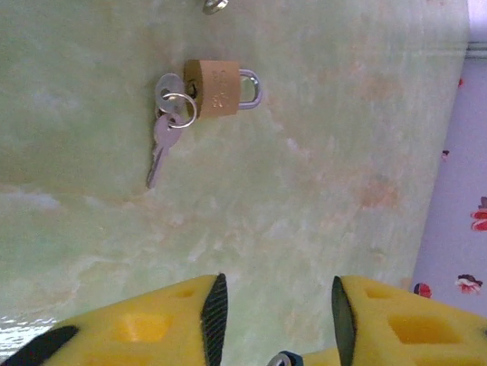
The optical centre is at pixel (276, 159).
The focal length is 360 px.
**Question:** What translation vector, in inches, points from the camera to the brass padlock? Axes: x forward, y left, z up.
**Answer:** (5.9, 1.1, 1.3)

